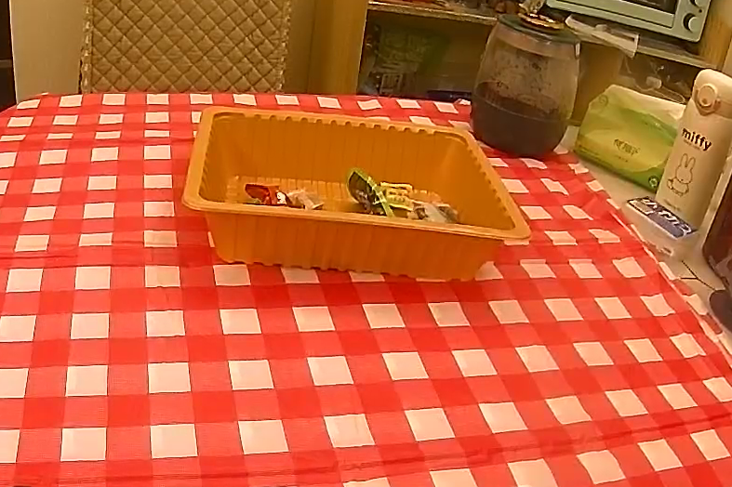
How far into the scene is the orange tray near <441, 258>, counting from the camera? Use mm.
Approximately 551 mm
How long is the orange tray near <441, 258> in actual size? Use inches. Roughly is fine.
Approximately 11 in
